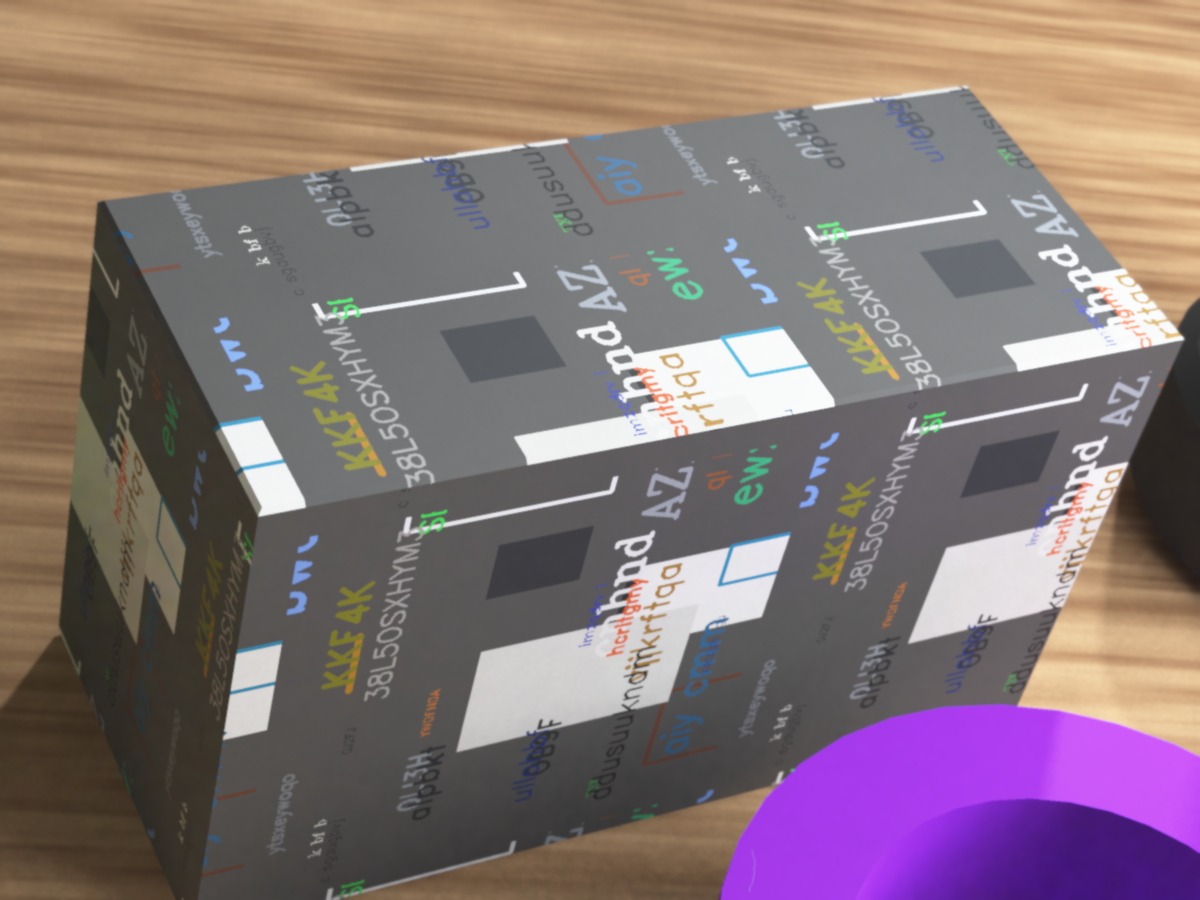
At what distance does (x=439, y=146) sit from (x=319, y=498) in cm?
24.0

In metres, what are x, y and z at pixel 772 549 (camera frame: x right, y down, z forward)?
(0.028, 0.016, 0.433)

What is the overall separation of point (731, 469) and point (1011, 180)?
0.288 ft

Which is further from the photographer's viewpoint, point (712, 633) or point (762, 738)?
point (762, 738)

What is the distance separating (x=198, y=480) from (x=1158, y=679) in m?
0.217

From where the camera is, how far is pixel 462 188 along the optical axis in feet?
1.423

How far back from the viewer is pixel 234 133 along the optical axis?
1.948ft

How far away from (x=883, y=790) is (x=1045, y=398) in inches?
2.71

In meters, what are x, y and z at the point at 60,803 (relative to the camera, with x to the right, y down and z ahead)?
(-0.090, 0.059, 0.452)

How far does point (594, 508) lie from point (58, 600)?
12.6cm

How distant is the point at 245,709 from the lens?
40.2 centimetres

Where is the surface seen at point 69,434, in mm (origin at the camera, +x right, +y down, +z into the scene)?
(-101, -3, 516)

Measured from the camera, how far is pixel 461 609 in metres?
0.408

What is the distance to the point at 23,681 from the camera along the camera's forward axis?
0.470 m

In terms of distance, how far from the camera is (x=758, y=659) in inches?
17.88

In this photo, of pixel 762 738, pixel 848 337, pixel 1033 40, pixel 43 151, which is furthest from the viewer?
pixel 1033 40

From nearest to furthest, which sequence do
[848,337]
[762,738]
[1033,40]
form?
[848,337] → [762,738] → [1033,40]

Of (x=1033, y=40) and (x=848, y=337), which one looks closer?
(x=848, y=337)

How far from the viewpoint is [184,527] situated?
1.324 ft

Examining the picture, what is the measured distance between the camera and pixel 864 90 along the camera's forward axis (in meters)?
0.655

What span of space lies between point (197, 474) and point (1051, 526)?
0.155m

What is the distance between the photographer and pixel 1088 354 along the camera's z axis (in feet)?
1.428
